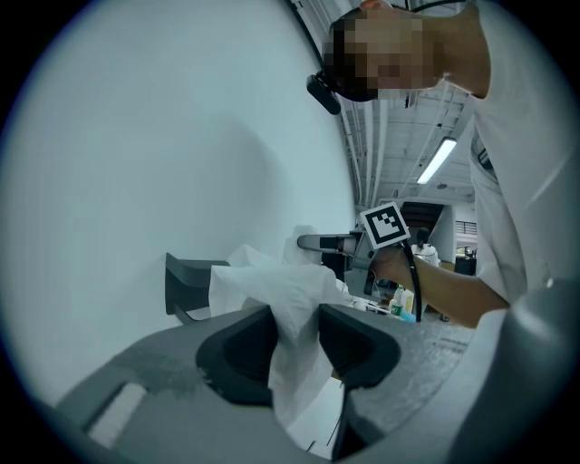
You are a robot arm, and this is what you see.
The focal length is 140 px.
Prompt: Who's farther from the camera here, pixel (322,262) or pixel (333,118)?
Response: pixel (333,118)

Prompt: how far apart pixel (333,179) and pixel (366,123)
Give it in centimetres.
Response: approx. 94.3 cm

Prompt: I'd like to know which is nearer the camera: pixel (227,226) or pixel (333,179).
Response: pixel (227,226)

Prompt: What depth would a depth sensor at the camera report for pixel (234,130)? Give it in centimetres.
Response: approx. 22.8 cm

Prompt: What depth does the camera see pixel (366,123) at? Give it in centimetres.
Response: approx. 116.8 cm

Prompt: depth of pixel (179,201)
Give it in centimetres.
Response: approx. 16.7 cm

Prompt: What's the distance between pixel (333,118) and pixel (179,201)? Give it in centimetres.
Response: approx. 147.9 cm

